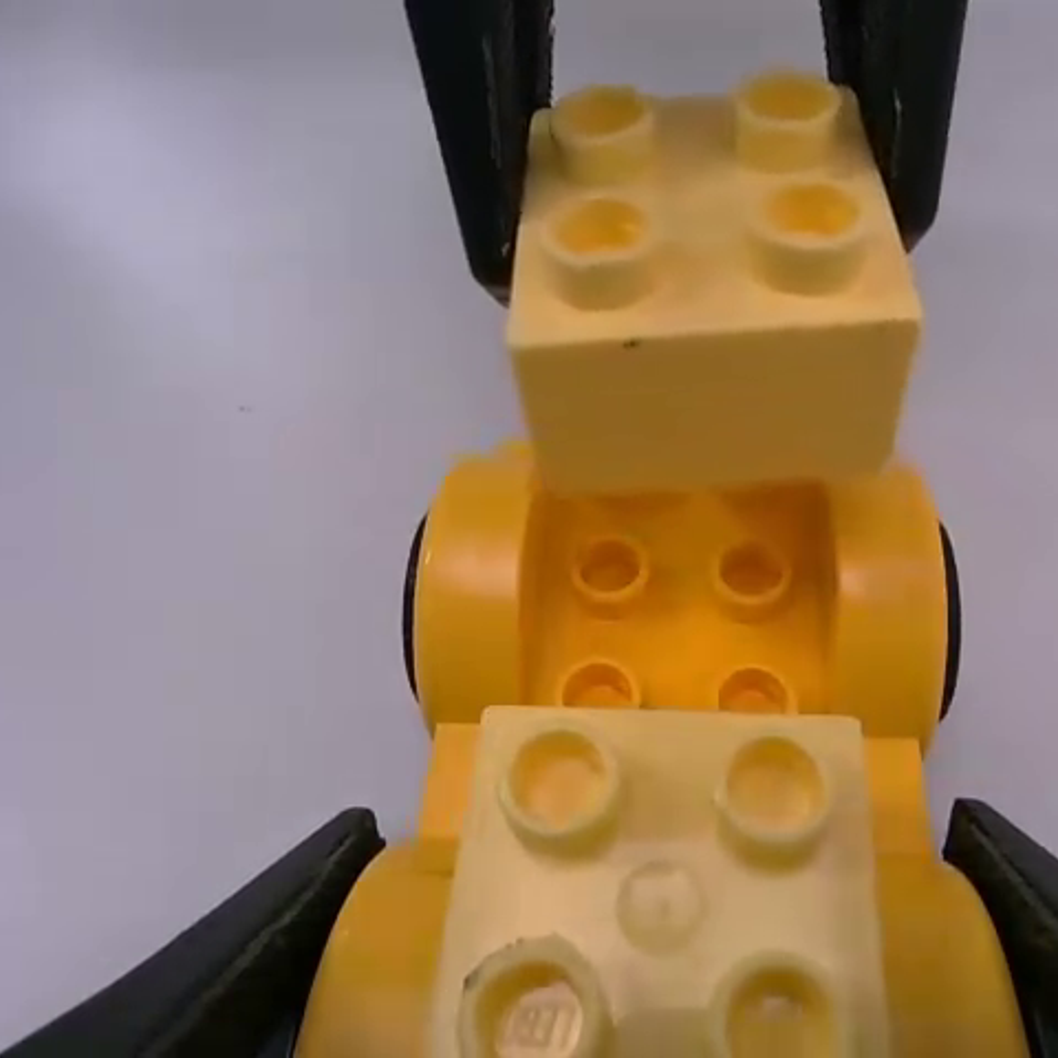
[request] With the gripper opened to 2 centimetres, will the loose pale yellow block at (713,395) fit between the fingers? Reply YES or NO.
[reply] NO
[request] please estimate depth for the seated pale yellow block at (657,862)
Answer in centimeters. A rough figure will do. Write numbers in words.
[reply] seven centimetres
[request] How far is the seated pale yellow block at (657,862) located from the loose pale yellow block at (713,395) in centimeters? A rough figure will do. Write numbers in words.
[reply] four centimetres
